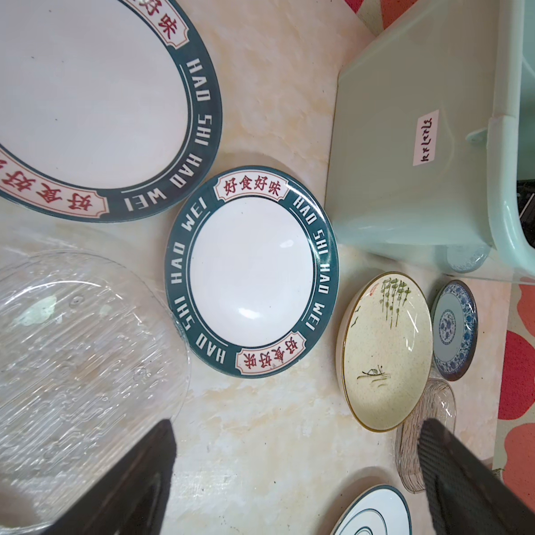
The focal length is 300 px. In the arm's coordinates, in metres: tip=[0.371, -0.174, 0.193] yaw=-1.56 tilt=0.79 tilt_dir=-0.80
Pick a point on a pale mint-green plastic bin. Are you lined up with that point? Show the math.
Pale mint-green plastic bin: pixel (503, 63)
Where the gripper would land if lowered straight down: (161, 339)
Error right in the picture: about 0.156 m
Error up in the picture: about 0.170 m
Picture right, in the arm's axes = (cos(yaw), sin(yaw)) = (cos(-1.56), sin(-1.56)) = (0.011, -1.000)
Picture up, in the arm's axes = (-sin(yaw), cos(yaw)) = (1.000, 0.011)
Move = error right * picture right + error up * picture up = 0.156 * (0.011, -1.000) + 0.170 * (1.000, 0.011) = (0.172, -0.154) m
New position = tip + move = (0.371, -0.174) + (0.172, -0.154) = (0.543, -0.328) m
Distance to move = sqrt(0.172^2 + (-0.154)^2) = 0.231 m
Lined up (within 0.02 m)? 0.231 >= 0.02, so no
